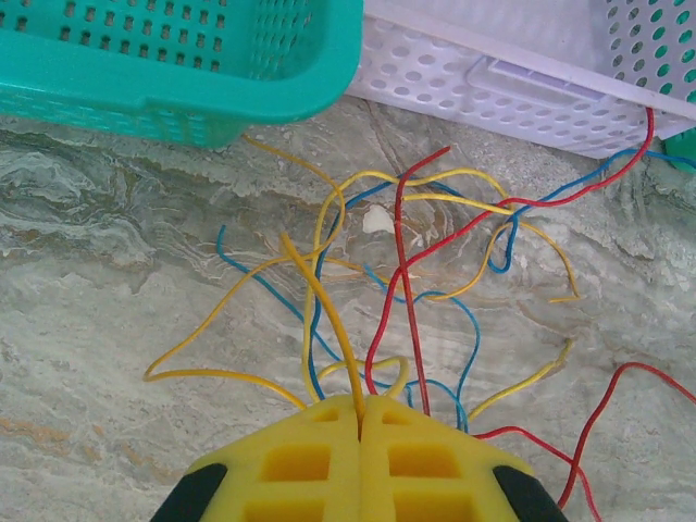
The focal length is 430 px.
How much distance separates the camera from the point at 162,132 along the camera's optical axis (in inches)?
7.70

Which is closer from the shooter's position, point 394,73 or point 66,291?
point 66,291

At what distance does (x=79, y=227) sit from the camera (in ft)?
0.656

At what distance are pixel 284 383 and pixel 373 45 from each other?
6.72 inches

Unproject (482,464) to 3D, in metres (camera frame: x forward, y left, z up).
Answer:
(0.063, -0.019, -0.030)

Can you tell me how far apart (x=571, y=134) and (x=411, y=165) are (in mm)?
108

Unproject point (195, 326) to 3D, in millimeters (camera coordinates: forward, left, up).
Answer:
(208, 77, -32)

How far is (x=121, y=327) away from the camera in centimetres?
19.7

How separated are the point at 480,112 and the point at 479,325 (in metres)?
0.130

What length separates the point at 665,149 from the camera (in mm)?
348

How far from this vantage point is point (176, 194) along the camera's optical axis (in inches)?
8.57

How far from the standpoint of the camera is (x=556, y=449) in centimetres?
26.1

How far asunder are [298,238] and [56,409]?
13.5cm

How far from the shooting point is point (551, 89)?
0.219 meters

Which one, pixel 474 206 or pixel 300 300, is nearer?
pixel 300 300

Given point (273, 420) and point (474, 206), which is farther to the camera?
point (474, 206)

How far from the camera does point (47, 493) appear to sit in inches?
6.95
